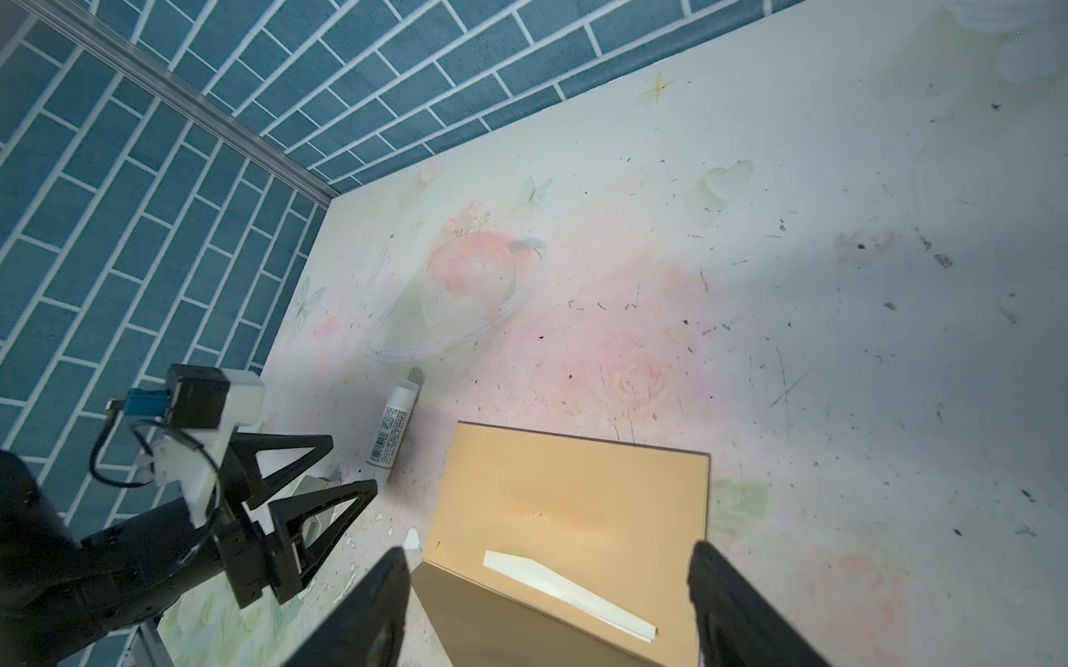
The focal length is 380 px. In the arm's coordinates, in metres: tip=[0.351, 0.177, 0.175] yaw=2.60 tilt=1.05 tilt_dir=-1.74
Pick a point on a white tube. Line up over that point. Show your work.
White tube: at (402, 399)
Where the gripper would land: (692, 558)
Offset right in the image ≈ -0.253 m
Offset up in the image ≈ 0.135 m
Image right, in the arm's axes = (cos(yaw), sin(yaw)) = (cos(2.60), sin(2.60)) = (-0.857, 0.516)
Image up, in the arm's axes = (-sin(yaw), cos(yaw)) = (-0.516, -0.857)
Move = offset right × image right + offset up × image up = -0.253 × (-0.857, 0.516) + 0.135 × (-0.516, -0.857) = (0.147, -0.246) m
New position = tip + move = (0.351, 0.177) + (0.147, -0.246) = (0.498, -0.069) m
Distance to move = √(0.147² + (-0.246)²) = 0.287 m
Lined up before the move (within 0.02 m)? 0.287 ≥ 0.02, so no
